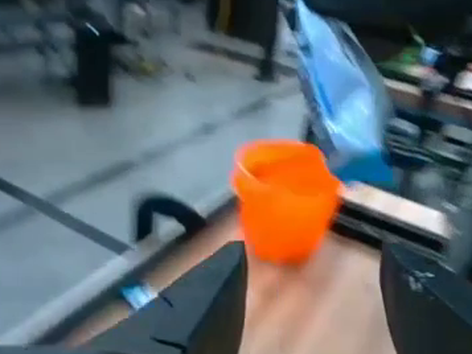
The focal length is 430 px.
[INFO] the orange bucket located at [288, 197] grip opening (cm): 12
[INFO] length (the orange bucket located at [288, 197]) (cm): 18
